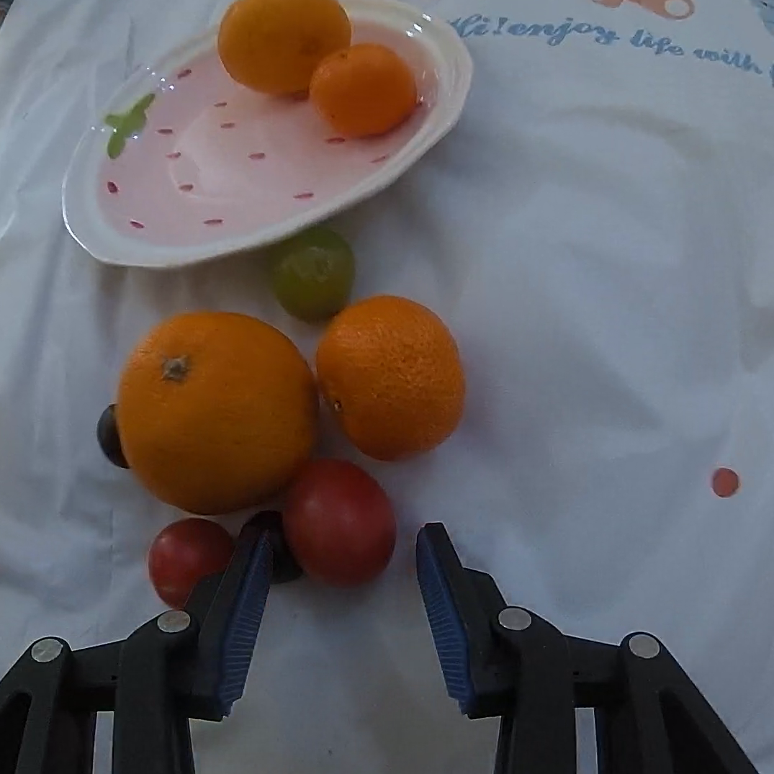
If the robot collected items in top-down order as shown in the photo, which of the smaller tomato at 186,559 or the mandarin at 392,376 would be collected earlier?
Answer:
the mandarin
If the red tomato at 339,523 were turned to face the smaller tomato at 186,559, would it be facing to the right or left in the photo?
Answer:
left
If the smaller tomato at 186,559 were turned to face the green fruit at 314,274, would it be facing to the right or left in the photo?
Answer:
right
